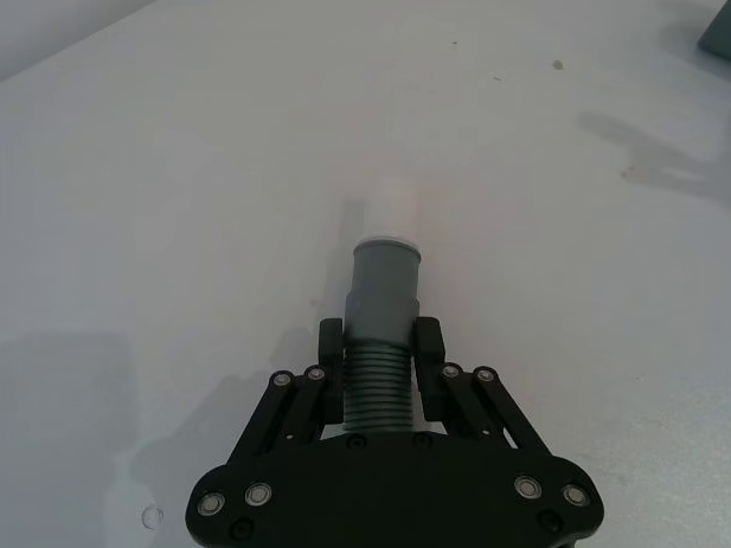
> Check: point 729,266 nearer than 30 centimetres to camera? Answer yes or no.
Yes.
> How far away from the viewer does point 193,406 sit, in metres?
0.177
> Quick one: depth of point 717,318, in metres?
0.187
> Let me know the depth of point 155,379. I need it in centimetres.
18.2
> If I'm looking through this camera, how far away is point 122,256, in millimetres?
203
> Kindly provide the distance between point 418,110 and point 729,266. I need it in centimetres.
15.2
